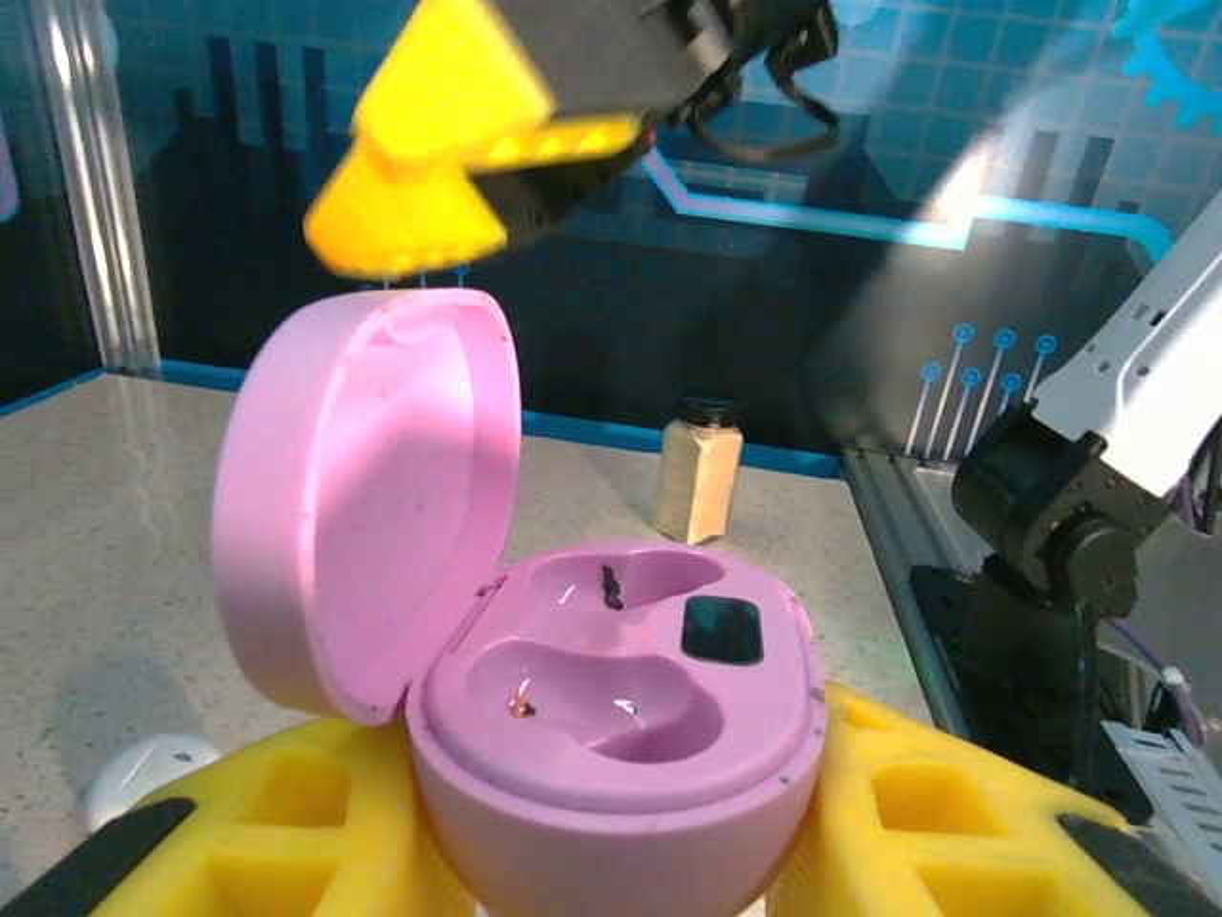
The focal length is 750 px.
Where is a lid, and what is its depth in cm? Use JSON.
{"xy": [367, 476], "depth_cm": 7.4}
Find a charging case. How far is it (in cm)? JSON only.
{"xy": [613, 705], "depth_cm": 7.3}
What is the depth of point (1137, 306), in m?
0.35
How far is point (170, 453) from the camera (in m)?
0.57
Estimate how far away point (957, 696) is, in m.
0.41
